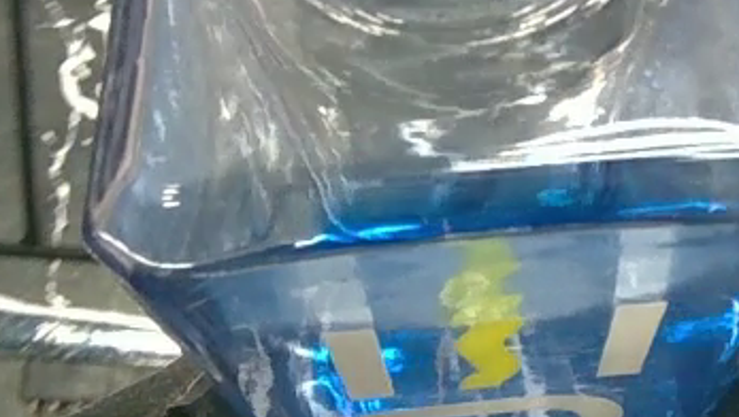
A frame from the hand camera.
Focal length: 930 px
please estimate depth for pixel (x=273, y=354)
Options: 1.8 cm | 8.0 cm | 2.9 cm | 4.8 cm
8.0 cm

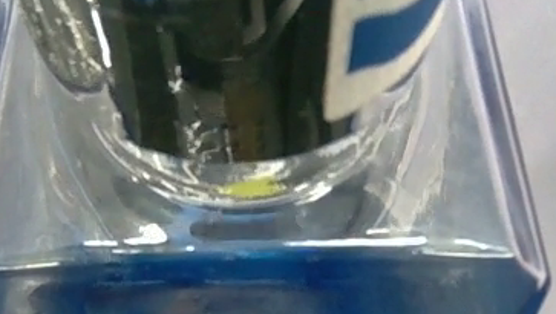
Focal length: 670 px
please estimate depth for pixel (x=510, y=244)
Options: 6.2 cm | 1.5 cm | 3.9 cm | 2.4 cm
6.2 cm

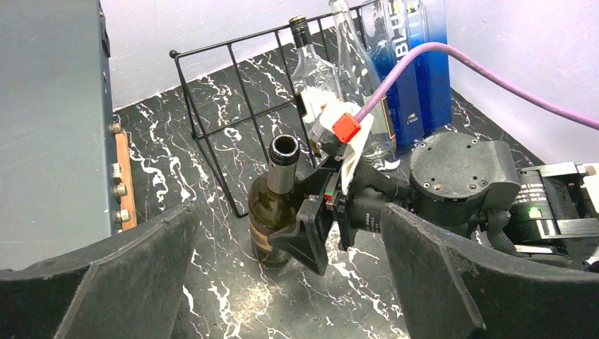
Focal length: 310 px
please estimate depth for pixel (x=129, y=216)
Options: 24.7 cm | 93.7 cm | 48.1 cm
24.7 cm

